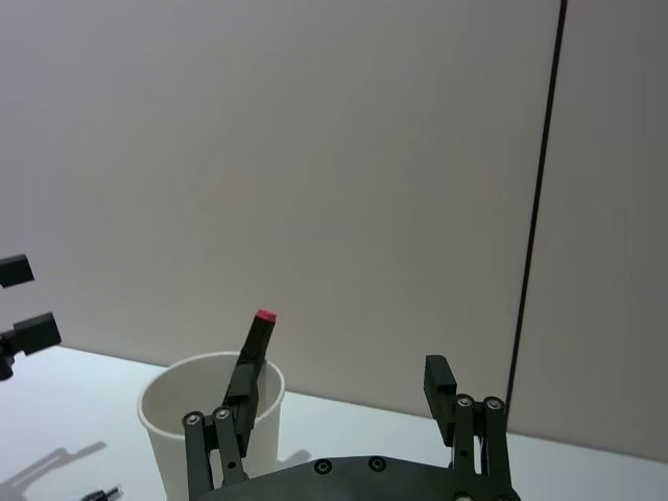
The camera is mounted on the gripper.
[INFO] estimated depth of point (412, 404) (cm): 41
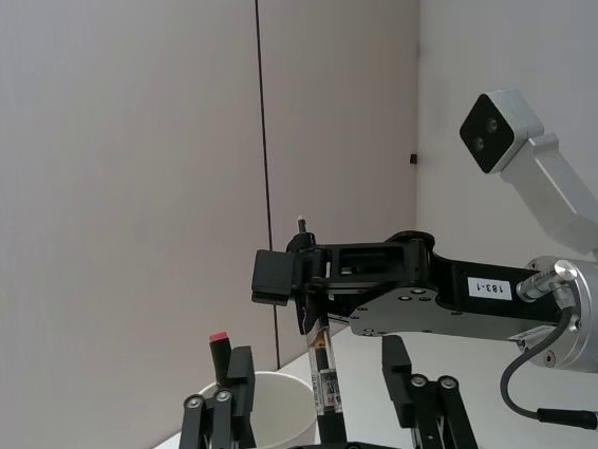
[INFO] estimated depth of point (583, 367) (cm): 20
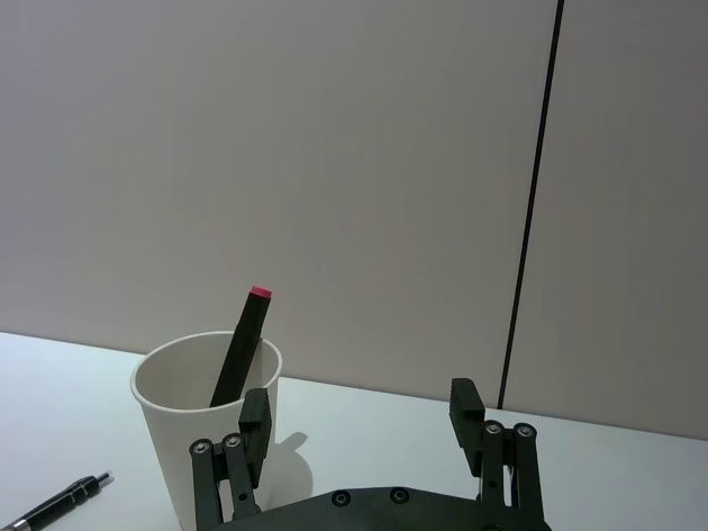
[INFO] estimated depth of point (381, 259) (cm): 40
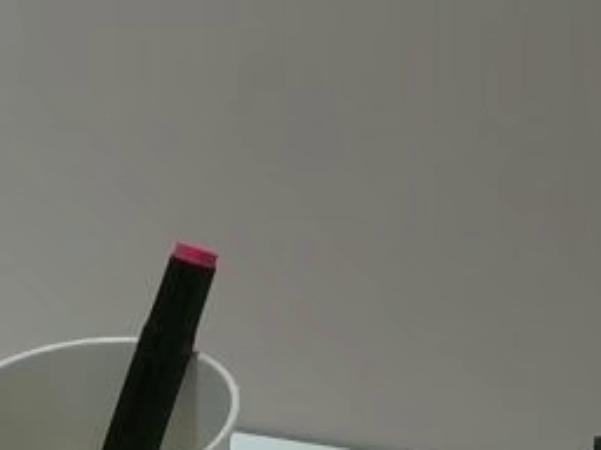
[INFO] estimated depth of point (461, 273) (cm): 40
